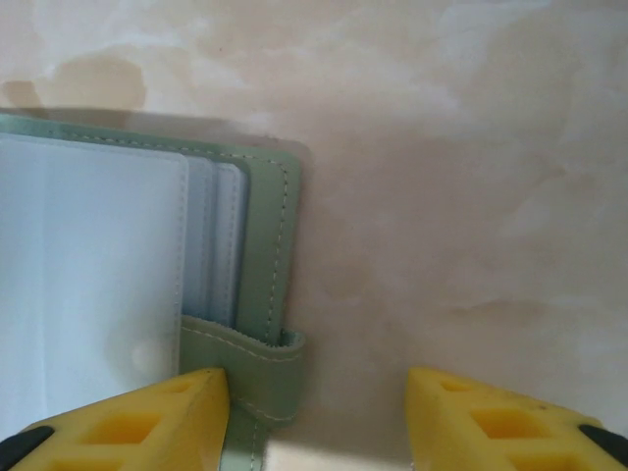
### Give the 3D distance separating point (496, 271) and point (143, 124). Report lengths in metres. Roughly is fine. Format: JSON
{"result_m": 0.09}

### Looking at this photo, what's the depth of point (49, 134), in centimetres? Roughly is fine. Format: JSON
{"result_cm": 10}

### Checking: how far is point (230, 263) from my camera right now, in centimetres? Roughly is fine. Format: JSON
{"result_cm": 9}

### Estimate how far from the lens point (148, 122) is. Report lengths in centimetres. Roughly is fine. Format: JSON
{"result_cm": 10}

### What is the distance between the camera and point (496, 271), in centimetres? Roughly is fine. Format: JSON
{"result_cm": 9}

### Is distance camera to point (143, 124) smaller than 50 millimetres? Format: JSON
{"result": false}

